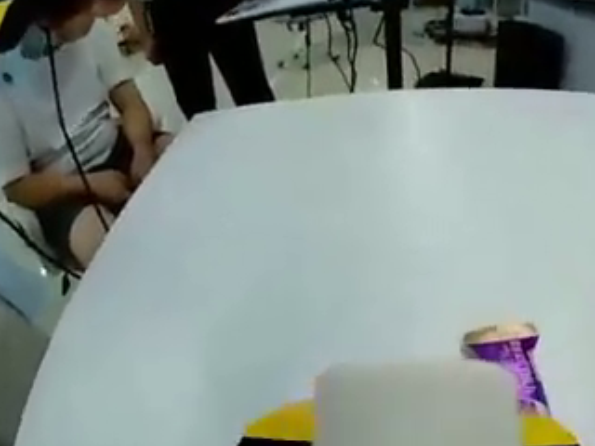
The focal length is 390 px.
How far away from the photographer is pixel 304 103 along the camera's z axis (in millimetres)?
520

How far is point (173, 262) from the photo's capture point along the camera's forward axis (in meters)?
0.295

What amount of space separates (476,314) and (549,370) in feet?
0.179

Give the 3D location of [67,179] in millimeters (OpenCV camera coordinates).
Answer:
(-551, -99, 809)

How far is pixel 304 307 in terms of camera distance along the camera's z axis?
0.780ft

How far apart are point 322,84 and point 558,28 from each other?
1.844 m

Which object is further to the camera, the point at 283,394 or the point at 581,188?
the point at 581,188

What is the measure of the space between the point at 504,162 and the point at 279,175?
0.701 ft

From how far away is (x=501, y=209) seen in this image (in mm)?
276

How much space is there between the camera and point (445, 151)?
0.361 meters

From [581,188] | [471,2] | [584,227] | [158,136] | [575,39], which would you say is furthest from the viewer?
[471,2]

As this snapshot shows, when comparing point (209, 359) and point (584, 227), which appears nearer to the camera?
point (209, 359)

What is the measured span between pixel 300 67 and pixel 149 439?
3718mm

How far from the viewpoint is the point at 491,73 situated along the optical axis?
9.012 feet

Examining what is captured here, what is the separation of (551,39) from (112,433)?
2.621 m

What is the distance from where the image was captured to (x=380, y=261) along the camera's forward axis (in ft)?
0.842

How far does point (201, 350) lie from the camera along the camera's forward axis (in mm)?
225

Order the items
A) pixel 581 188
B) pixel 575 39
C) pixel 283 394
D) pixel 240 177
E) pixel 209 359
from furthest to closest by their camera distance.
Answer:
pixel 575 39
pixel 240 177
pixel 581 188
pixel 209 359
pixel 283 394

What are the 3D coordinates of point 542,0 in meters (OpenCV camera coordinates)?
(1.512, -1.525, 1.931)

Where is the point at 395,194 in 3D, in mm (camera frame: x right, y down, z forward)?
(80, -24, 314)

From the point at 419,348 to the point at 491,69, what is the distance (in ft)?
10.922

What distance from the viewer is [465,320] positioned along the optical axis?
0.204m

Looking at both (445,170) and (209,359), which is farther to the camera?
(445,170)
